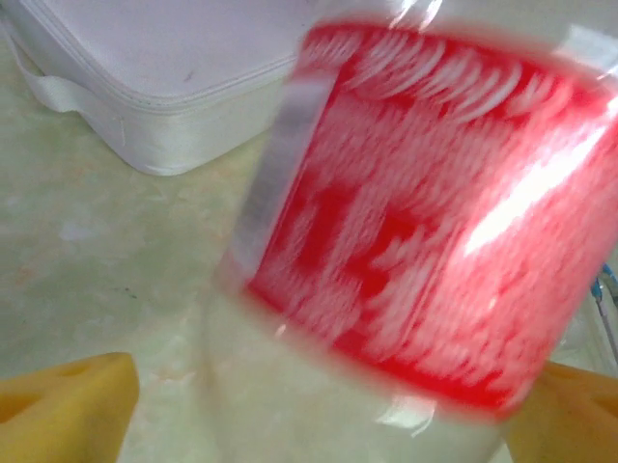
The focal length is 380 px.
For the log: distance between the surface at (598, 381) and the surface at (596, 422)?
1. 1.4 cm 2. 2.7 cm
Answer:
1.
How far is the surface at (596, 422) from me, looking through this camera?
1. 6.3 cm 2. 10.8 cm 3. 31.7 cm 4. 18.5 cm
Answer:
1.
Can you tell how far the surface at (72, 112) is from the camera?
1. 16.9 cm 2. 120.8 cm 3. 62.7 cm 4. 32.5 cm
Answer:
4.
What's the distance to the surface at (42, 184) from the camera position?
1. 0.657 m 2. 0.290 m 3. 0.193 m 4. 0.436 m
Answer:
2.
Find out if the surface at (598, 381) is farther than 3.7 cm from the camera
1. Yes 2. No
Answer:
1.
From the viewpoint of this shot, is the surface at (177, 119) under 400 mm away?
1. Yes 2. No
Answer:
1.
